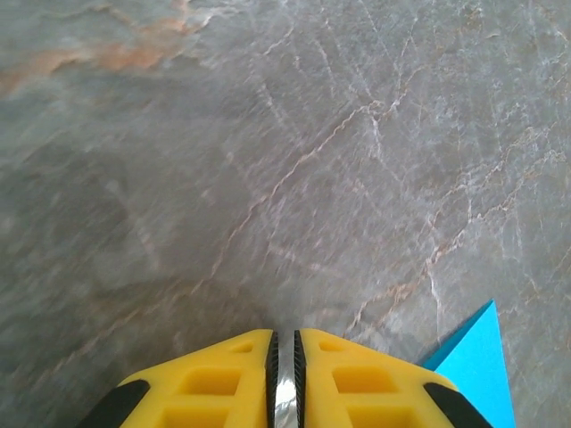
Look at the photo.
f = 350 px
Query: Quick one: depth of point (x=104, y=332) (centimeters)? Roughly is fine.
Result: 7
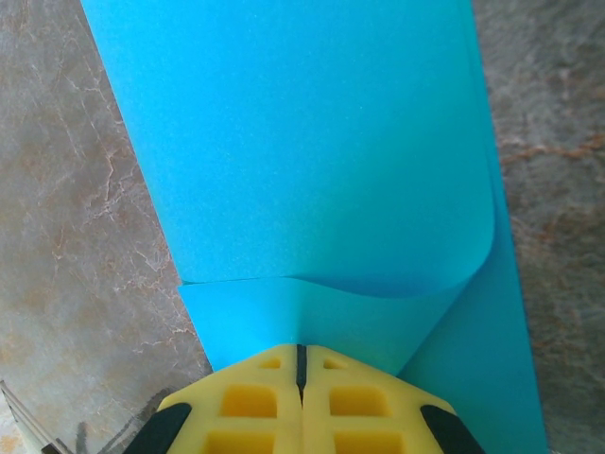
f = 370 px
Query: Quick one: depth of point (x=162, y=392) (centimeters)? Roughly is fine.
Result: 16
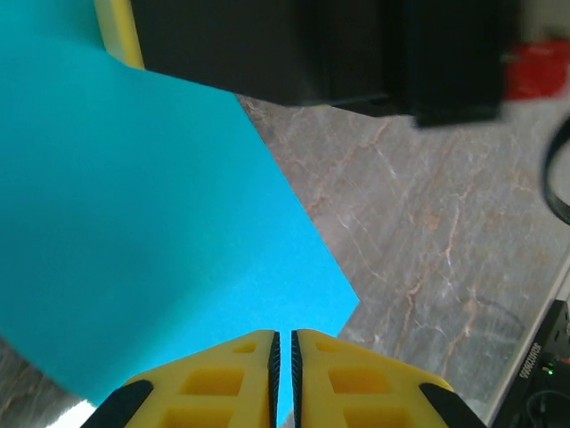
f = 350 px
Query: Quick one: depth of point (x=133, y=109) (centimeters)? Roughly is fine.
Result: 10
